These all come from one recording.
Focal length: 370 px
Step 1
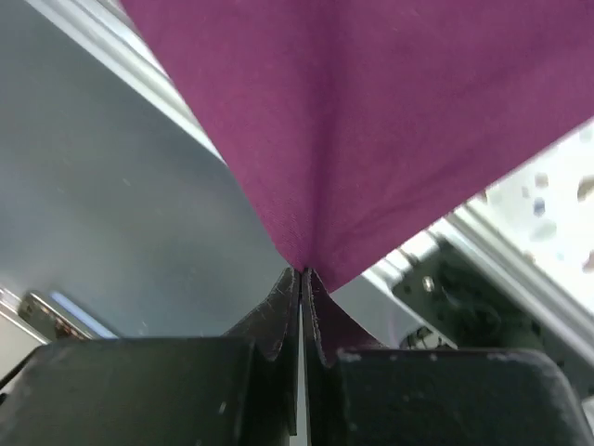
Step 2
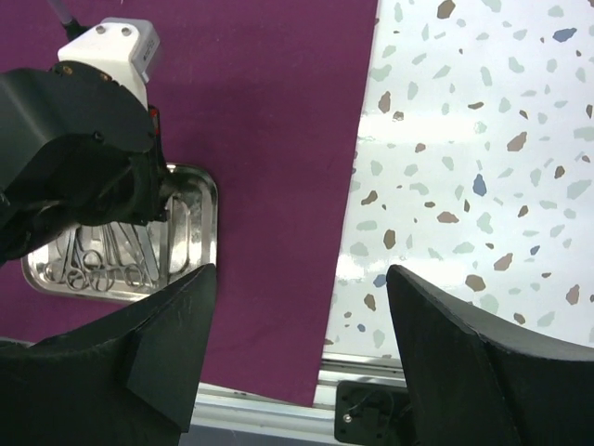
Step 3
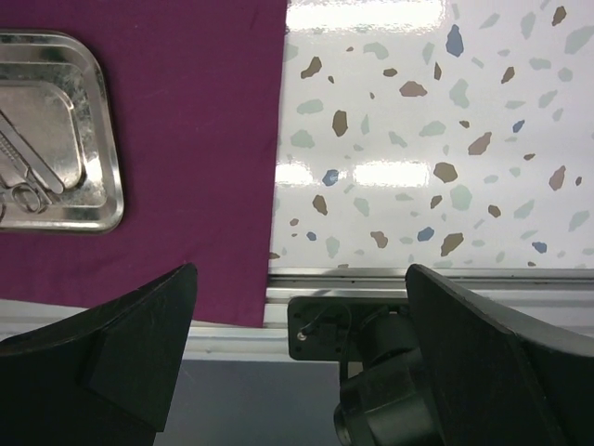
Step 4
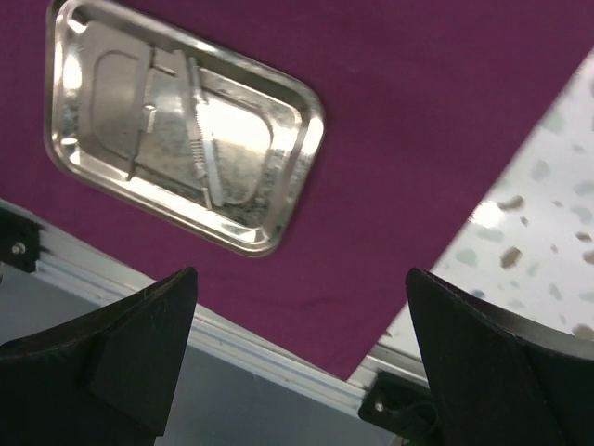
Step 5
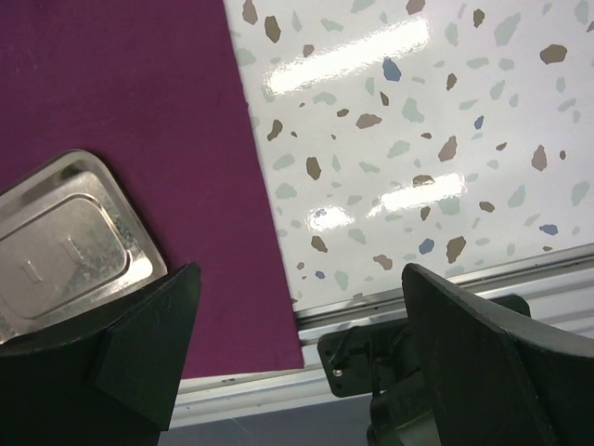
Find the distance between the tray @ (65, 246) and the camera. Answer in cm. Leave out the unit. 38
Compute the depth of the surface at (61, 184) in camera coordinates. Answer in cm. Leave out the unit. 36
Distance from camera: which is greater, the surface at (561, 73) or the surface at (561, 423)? surface at (561, 73)
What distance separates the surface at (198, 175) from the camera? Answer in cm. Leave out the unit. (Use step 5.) 34
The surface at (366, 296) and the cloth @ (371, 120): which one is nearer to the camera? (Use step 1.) cloth @ (371, 120)
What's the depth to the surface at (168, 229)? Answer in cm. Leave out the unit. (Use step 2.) 41
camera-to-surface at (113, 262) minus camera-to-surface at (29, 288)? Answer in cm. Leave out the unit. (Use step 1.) -9
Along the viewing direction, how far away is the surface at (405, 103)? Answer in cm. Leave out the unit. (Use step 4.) 27
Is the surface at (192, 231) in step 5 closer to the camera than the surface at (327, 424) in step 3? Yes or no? yes
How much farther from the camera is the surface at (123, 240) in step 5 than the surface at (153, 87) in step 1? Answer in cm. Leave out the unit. 7
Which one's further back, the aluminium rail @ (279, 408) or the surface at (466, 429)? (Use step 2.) aluminium rail @ (279, 408)
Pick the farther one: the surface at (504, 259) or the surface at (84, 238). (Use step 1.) surface at (84, 238)
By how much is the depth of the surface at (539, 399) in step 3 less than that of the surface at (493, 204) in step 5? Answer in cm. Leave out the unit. 25
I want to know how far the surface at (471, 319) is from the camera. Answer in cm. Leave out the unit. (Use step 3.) 9
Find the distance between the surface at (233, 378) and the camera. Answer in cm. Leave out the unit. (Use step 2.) 43
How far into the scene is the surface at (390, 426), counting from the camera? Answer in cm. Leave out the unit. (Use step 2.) 39
